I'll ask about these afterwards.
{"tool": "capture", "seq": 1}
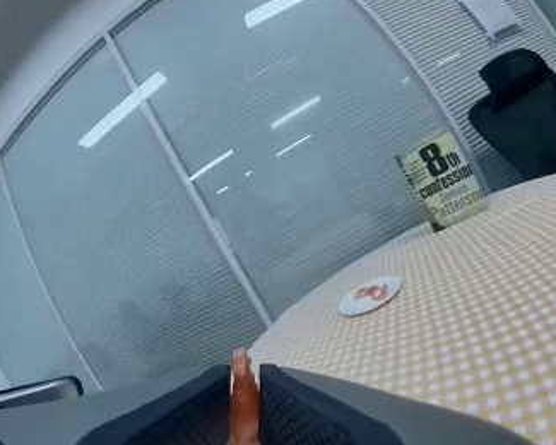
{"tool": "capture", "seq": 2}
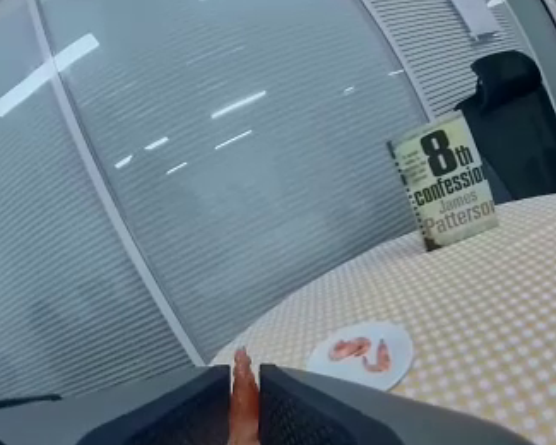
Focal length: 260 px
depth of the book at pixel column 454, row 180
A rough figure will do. about 19 inches
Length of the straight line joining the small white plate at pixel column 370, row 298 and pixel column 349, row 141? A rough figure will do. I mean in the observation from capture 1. about 27 inches
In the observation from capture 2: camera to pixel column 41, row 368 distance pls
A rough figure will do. about 24 inches
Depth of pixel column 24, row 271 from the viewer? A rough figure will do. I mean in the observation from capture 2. about 24 inches
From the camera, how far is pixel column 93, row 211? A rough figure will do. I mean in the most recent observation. about 26 inches
